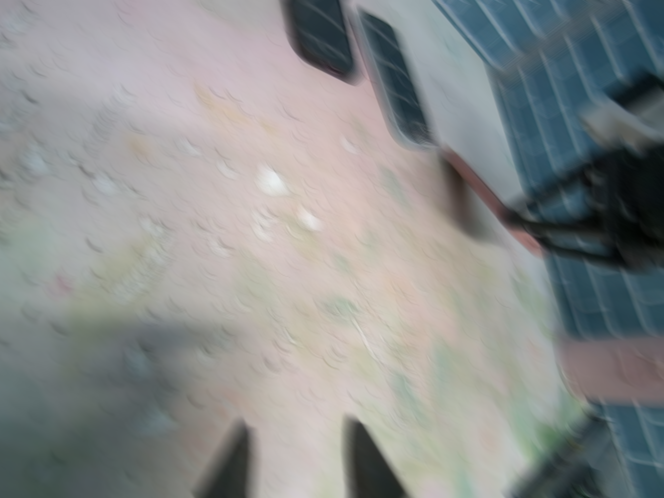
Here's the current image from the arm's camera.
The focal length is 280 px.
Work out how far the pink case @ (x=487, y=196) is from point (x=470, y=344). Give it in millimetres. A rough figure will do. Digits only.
155
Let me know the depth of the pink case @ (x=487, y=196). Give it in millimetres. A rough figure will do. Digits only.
342
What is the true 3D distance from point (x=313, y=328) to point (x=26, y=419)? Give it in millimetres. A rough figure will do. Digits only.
133
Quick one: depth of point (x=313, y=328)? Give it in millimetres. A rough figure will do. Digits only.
174
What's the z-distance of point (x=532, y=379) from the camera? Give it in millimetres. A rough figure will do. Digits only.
386
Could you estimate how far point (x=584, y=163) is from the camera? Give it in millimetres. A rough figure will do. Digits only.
241
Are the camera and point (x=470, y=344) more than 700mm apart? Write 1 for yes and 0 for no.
0
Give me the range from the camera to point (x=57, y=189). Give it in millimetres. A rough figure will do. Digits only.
107
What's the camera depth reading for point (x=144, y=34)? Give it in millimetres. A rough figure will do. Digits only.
157
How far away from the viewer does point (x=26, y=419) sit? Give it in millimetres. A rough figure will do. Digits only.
81
